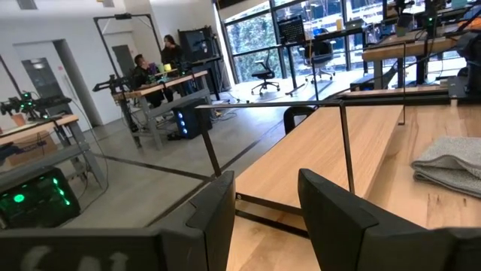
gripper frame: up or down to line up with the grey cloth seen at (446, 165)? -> down
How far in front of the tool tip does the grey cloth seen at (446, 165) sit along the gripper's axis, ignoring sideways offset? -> 21.7 cm
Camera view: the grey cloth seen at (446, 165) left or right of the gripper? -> right
